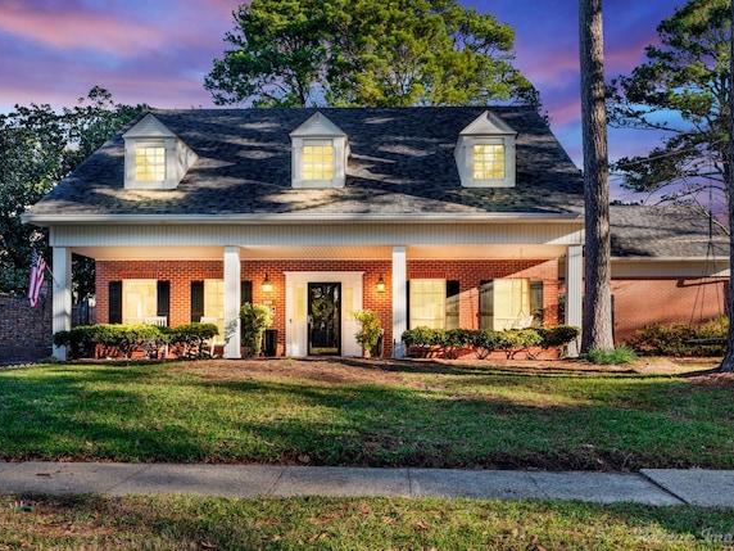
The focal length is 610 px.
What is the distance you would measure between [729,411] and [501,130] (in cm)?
981

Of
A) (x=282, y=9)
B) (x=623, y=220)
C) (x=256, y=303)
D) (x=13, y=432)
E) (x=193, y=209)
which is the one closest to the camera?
(x=13, y=432)

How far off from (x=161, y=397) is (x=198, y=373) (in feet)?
8.28

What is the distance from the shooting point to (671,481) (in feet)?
16.6

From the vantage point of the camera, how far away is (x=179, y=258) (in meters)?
17.5

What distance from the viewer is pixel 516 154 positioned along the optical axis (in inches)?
673

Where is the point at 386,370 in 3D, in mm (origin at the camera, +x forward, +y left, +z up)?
(11831, -388, -1848)

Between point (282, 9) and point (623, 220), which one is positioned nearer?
point (623, 220)

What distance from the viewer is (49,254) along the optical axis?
2417cm

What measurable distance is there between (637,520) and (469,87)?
1042 inches

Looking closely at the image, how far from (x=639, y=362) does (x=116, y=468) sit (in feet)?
39.1

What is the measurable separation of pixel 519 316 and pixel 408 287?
3.22m

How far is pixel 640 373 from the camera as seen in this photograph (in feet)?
39.5

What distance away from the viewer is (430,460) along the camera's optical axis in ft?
18.5

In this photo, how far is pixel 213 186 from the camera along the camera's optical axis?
15811mm

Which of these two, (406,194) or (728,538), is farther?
(406,194)

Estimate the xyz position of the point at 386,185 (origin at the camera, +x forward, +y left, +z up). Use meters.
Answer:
(15.74, -0.52, 2.33)

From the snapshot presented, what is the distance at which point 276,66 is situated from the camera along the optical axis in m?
27.7

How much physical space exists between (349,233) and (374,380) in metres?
5.31

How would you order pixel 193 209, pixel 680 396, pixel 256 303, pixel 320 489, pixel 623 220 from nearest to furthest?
pixel 320 489, pixel 680 396, pixel 193 209, pixel 256 303, pixel 623 220

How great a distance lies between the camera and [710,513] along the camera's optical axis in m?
4.21

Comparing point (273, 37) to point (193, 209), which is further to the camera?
point (273, 37)

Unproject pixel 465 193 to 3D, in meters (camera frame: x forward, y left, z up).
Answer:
(15.34, -2.48, 2.07)
